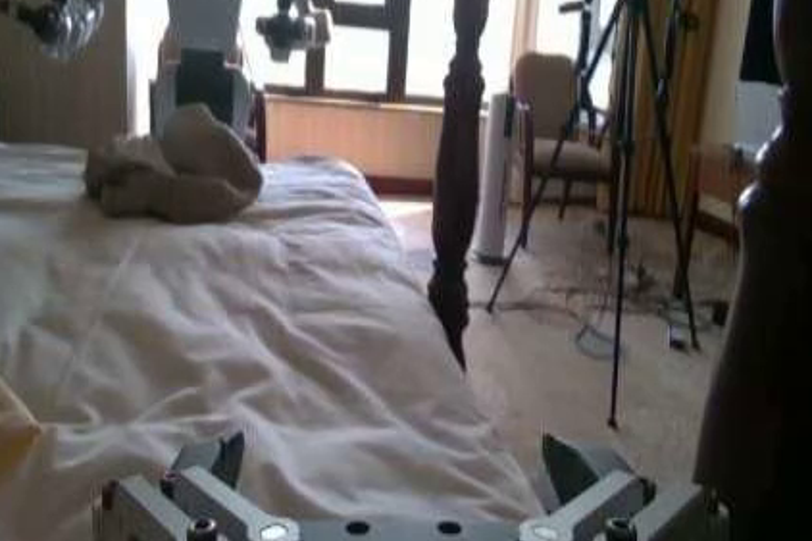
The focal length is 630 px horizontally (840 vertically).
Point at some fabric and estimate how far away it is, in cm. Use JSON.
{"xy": [143, 174], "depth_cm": 115.4}
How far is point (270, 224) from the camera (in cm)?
115.8
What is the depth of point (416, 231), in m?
3.730
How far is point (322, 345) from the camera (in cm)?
71.7
